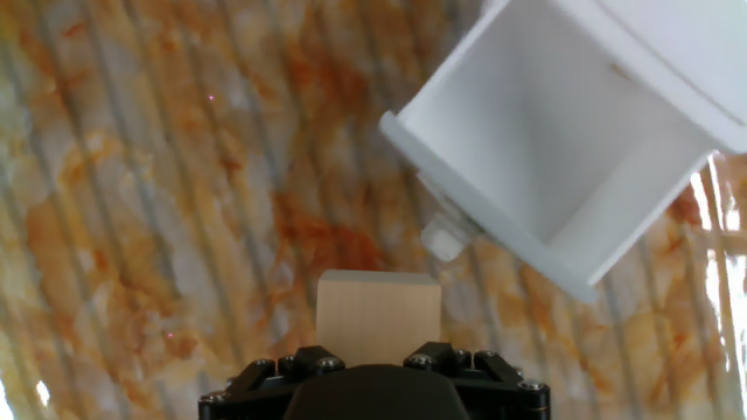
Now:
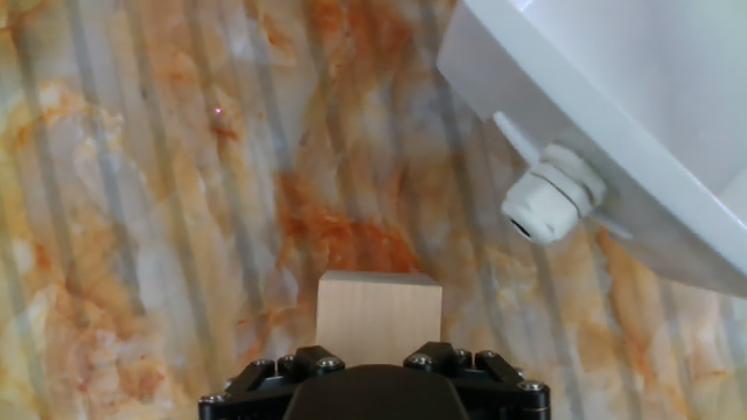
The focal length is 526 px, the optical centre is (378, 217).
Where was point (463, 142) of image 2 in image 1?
[411, 164]
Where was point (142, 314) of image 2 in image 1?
[179, 298]
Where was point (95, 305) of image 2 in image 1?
[143, 293]
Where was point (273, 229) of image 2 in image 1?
[272, 234]
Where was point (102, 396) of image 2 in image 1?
[152, 356]
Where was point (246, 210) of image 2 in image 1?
[251, 221]
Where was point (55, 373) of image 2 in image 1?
[118, 344]
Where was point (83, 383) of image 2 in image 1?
[138, 347]
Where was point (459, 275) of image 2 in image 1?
[410, 262]
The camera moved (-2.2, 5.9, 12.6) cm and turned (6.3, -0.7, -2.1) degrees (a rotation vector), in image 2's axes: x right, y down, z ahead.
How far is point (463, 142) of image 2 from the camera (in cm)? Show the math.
Match in image 1: (411, 164)
Lens distortion: small
Without the rotation = (411, 164) rotated by (-6.3, 0.7, 2.1) degrees = (418, 223)
Parallax in y = 223 - 142 = 81 px
Pixels from centre = 223 - 217 = 6 px
Depth = (focal length × move down - pixels from centre × move ahead) / parallax = (526 × 5.9 - 6 × 12.6) / 81 = (3103.4 - 75.6) / 81 = 3027.8 / 81 = 37.4 cm
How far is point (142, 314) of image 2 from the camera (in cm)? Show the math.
Match in image 1: (179, 298)
Lens distortion: small
Without the rotation = (179, 298) rotated by (-6.3, 0.7, 2.1) degrees = (178, 350)
Parallax in x = 178 - 142 = 36 px
Pixels from centre = 178 - 378 = -200 px
Depth = (focal length × move right - pixels from centre × move ahead) / parallax = (526 × (-2.2) - (-200) × 12.6) / 36 = (-1157.2 - (-2520)) / 36 = 1362.8 / 36 = 37.9 cm
